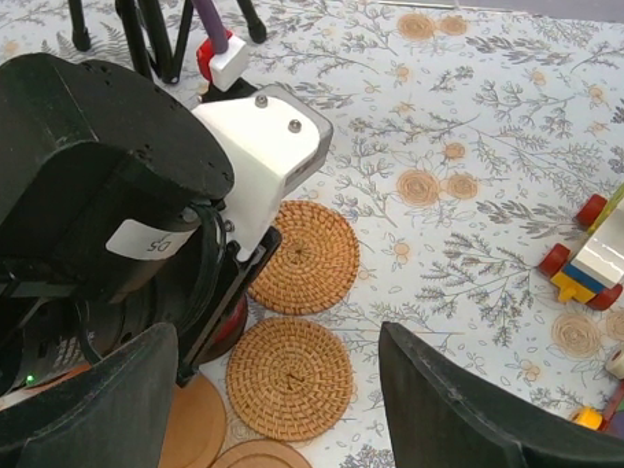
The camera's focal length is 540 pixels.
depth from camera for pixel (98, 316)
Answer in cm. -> 19.3 cm.
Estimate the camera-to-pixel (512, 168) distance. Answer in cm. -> 51.8 cm.
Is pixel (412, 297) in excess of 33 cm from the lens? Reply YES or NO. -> YES.
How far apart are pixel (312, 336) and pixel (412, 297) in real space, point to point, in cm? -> 9.2 cm.
